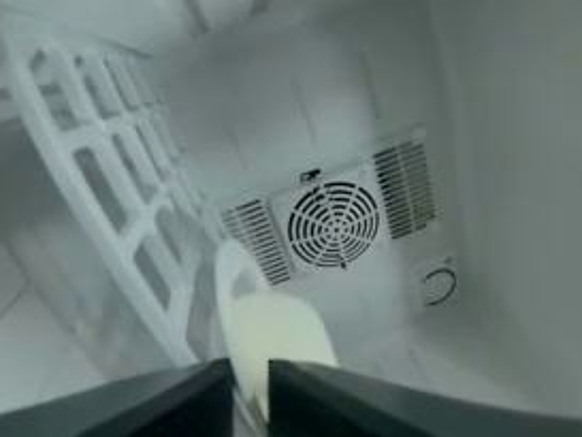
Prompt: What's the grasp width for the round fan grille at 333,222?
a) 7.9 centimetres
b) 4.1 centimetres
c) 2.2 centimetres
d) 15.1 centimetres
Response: a

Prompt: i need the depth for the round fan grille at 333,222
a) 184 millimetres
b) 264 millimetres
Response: b

